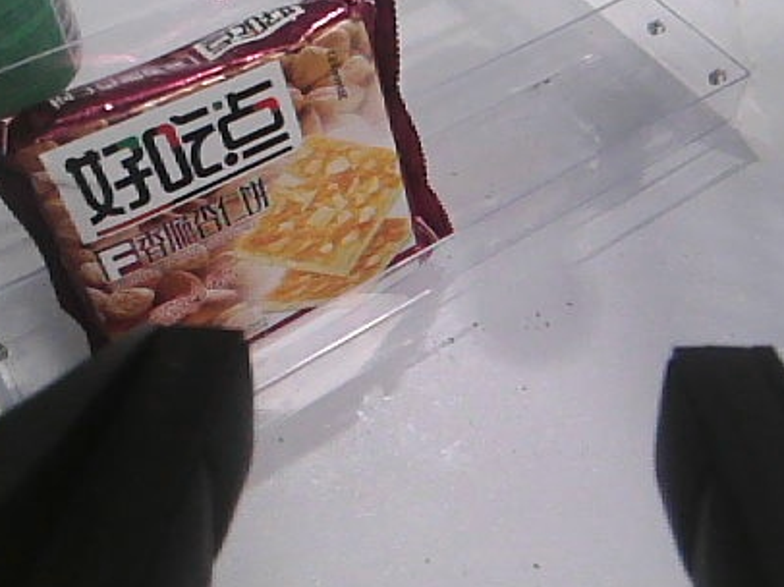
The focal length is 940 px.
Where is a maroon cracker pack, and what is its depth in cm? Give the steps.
Position in the image: (234, 180)
Opposite edges: (48, 261), (406, 113)
Size in the image = √((406 − 48)² + (261 − 113)²) = 387 px
Actual size ≈ 13.7 cm
Distance = focal length × actual size ÷ size in the image = 940 × 13.7 ÷ 387 = 33.3 cm
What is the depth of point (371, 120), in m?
0.352
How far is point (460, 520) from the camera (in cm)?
34.7
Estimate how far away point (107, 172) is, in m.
0.296
